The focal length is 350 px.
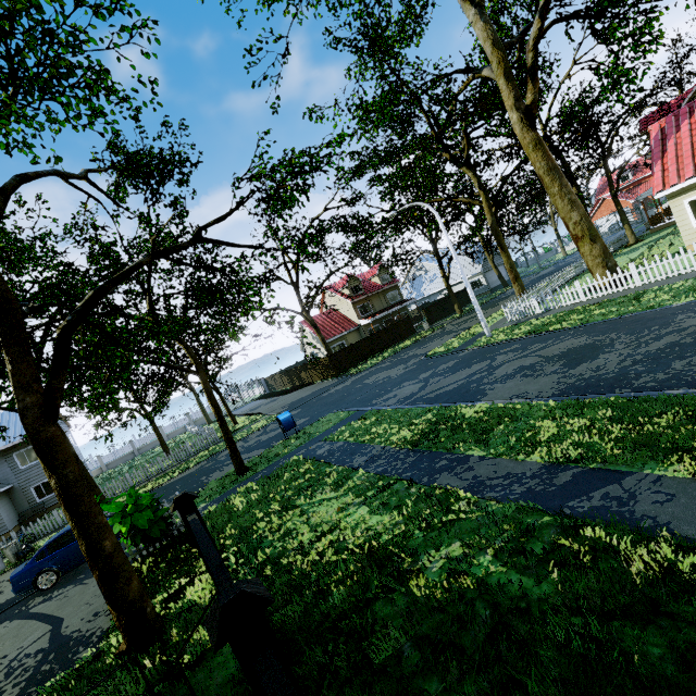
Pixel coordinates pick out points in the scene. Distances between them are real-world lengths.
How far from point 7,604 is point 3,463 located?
842 inches

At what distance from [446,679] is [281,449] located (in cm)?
1307

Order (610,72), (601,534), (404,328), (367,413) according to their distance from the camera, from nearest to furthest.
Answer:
(601,534), (367,413), (610,72), (404,328)

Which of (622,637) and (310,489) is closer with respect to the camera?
(622,637)

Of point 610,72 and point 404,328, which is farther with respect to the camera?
point 404,328

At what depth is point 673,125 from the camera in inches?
686

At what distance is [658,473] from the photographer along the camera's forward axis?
16.3 ft

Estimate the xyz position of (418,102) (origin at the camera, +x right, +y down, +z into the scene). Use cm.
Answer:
(474, -1658, 2353)

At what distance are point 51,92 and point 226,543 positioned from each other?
939 centimetres

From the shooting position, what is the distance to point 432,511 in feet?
20.9

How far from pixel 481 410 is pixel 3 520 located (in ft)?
110

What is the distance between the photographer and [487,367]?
1426cm

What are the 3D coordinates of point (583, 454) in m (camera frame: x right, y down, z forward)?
(4.13, 1.86, 6.10)

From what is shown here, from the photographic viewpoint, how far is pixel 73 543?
12203 mm

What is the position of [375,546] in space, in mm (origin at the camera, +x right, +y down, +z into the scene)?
(481, 3442, 6035)

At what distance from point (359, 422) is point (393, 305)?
31177 mm

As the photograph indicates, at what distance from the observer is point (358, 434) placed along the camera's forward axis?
12.9 metres

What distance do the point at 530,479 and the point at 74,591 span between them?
42.8 ft

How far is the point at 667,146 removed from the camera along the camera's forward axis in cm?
1733

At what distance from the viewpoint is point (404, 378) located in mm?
19125

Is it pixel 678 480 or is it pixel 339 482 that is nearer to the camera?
pixel 678 480

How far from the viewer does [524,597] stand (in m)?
4.00

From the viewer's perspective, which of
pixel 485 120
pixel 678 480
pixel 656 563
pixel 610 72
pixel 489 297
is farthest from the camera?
pixel 489 297
